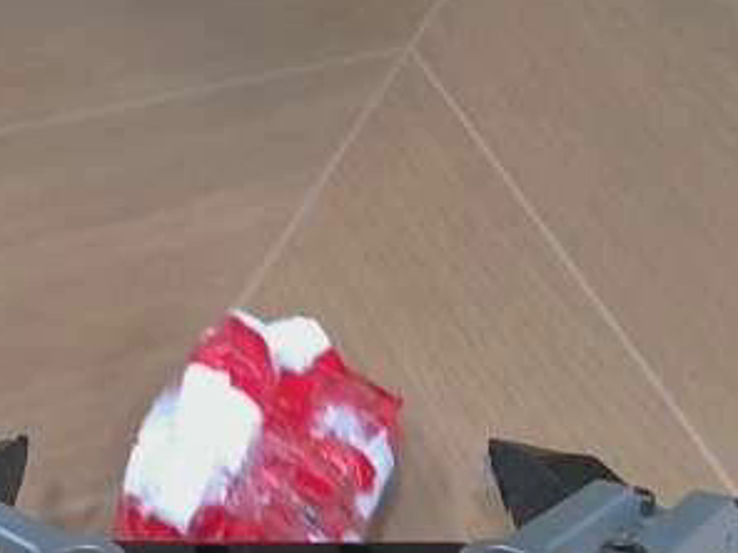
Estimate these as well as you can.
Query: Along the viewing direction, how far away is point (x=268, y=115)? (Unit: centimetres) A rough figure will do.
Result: approximately 32cm
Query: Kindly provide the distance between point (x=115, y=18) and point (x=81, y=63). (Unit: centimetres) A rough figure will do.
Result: approximately 3cm
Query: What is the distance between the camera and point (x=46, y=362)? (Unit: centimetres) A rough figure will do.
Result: approximately 25cm
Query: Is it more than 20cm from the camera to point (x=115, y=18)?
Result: yes
